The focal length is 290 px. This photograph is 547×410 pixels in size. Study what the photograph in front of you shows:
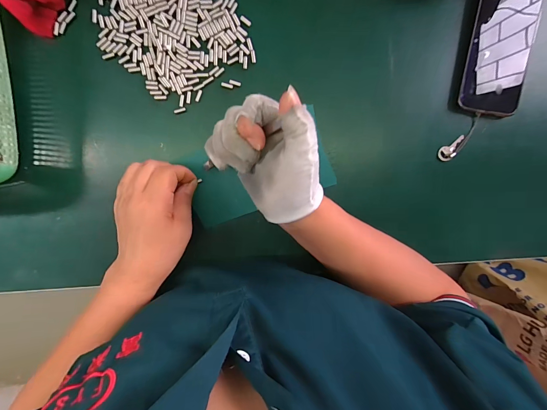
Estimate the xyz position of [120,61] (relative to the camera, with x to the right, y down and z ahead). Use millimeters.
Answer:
(-170, -160, 325)

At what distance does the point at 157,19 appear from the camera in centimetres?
32.2

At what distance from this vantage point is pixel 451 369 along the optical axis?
0.685 ft

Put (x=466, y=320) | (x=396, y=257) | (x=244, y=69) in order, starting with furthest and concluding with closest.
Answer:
(x=244, y=69) > (x=396, y=257) > (x=466, y=320)

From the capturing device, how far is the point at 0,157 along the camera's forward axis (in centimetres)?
29.7

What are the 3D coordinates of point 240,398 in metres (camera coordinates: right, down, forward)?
(-0.021, 0.122, 0.184)

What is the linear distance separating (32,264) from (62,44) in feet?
0.843

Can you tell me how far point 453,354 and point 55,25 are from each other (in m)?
0.489

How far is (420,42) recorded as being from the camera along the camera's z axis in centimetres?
34.6

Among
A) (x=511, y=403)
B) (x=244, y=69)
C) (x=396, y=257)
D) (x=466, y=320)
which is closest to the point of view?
(x=511, y=403)

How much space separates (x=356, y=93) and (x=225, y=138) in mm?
198

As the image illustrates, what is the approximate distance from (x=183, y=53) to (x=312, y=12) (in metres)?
0.156

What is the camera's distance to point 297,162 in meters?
0.235

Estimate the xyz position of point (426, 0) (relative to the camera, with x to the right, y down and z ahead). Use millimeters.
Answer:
(175, -235, 335)

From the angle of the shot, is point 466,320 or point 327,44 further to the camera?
point 327,44

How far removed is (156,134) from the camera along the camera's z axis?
340mm

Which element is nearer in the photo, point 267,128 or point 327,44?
point 267,128

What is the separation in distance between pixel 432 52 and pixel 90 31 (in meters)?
0.389

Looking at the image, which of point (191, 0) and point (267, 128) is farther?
point (191, 0)

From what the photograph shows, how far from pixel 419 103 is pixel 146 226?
1.110ft

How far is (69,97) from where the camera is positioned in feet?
1.122

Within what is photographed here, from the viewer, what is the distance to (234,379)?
0.632 feet

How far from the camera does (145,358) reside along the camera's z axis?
20.0 cm
